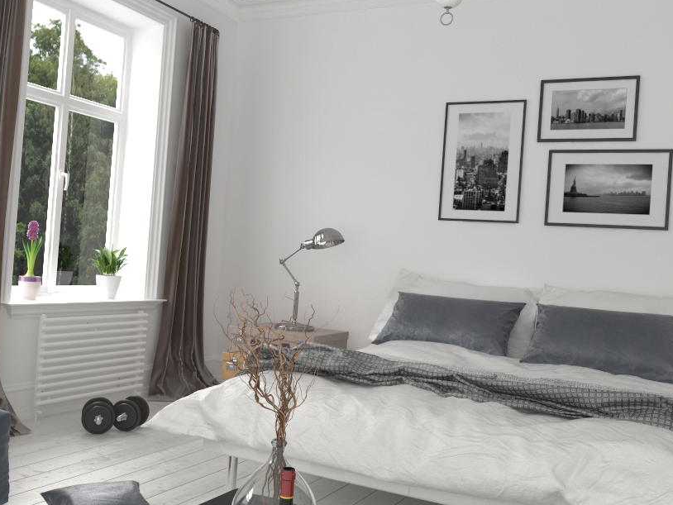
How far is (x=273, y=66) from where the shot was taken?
18.7ft

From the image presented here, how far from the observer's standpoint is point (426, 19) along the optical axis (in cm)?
515

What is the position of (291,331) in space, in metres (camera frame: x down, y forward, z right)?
(0.52, 4.85, -0.30)

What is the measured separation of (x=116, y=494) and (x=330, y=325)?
9.25 feet

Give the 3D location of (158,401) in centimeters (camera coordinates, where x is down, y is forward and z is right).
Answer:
(101, 497, -121)

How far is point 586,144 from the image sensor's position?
4.63m

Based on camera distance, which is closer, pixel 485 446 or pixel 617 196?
pixel 485 446

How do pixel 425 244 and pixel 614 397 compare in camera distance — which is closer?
pixel 614 397

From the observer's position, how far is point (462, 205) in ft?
16.3

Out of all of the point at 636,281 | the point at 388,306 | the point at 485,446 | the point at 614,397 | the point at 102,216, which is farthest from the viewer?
the point at 102,216

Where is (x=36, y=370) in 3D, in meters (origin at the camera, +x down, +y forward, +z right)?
(0.68, 4.17, -1.71)

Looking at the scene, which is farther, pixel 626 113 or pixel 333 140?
pixel 333 140

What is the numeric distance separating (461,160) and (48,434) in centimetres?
307

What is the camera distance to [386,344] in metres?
4.34

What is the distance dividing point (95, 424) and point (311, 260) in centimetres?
207

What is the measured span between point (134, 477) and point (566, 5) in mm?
3808

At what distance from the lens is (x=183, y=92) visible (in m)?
5.31

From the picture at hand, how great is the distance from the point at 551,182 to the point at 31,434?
343cm

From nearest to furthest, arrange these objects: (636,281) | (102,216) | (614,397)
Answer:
(614,397), (636,281), (102,216)

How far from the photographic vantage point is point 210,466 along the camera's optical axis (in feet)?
11.7

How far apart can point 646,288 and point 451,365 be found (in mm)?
1432

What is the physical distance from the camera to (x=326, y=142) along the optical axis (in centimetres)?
546

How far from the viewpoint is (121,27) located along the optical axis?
16.9 feet
